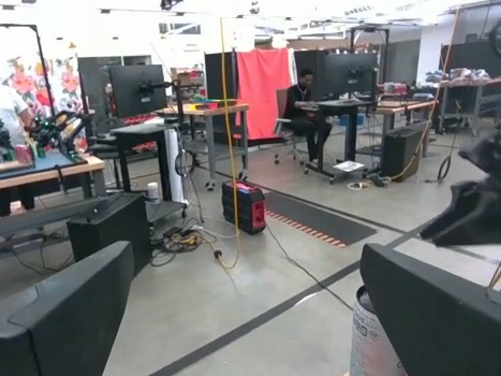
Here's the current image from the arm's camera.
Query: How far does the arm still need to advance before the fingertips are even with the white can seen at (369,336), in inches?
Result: 7 inches
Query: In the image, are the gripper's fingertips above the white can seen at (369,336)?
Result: Yes
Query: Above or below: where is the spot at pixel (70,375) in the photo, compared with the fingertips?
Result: Below
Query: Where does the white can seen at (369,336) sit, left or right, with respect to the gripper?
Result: Right
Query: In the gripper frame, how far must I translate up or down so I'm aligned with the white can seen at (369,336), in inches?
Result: Down 7 inches
